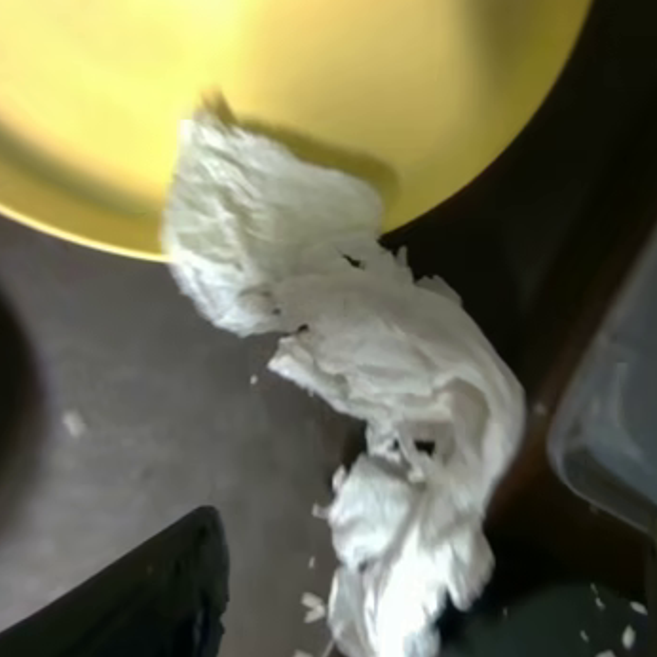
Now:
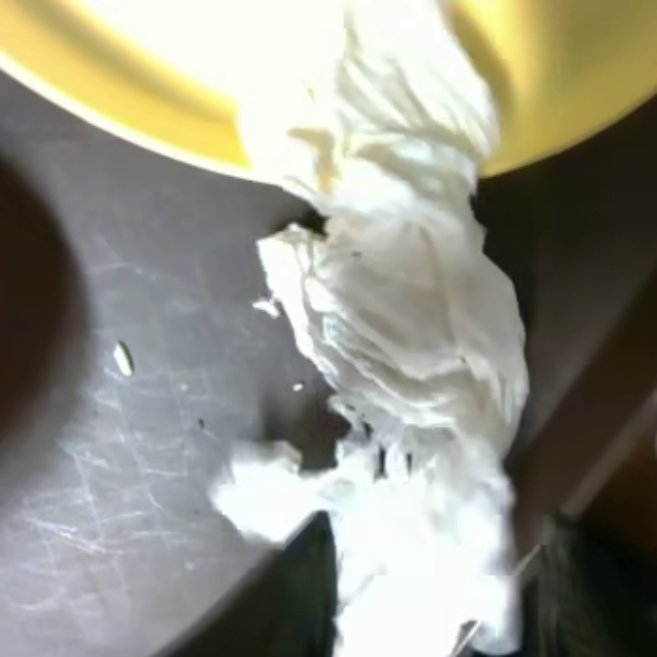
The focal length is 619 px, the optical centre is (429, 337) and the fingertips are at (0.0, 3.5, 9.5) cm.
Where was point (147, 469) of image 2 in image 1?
[101, 518]
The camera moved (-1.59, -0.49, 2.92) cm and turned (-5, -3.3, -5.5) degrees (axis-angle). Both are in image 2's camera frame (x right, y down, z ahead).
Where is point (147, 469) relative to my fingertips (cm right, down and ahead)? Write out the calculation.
In image 1: (101, 518)
Lens distortion: small
Without the rotation = (101, 518) rotated by (5, 3.3, 5.5) degrees = (139, 428)
Parallax in y = 428 − 469 = -41 px
Pixels from centre = 428 − 337 = 91 px
Depth = (focal length × move down − pixels from centre × move ahead) / parallax = (619 × (-0.49) − 91 × 2.92) / (-41) = (-303.31 − 265.72) / (-41) = -569.03 / (-41) = 13.9 cm
Right of the camera = (x − centre x) × depth / focal length = (147 − 429) × 13.9 / 619 = -6.3 cm
Down from the camera = (y − centre y) × depth / focal length = (469 − 337) × 13.9 / 619 = 3.0 cm
From the fingertips = (right, down, depth) − fingertips = (-6.3, 3.0, 13.9) − (0.0, 3.5, 9.5) = (-6.3, -0.5, 4.4) cm
Between the fingers? no
